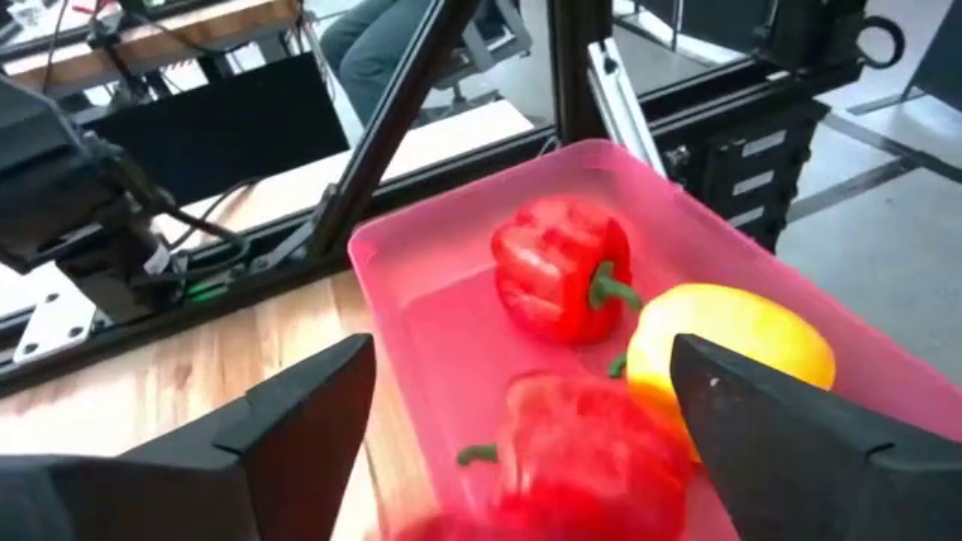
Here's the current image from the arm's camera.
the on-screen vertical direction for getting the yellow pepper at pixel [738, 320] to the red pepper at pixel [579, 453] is down
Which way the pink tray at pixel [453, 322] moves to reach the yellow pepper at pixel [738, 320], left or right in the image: right.
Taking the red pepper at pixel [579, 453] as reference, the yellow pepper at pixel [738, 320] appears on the right side in the photo.
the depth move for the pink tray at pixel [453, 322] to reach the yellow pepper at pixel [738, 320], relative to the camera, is closer
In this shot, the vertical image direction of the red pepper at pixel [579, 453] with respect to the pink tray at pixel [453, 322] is down.
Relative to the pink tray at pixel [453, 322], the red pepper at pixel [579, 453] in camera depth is closer.
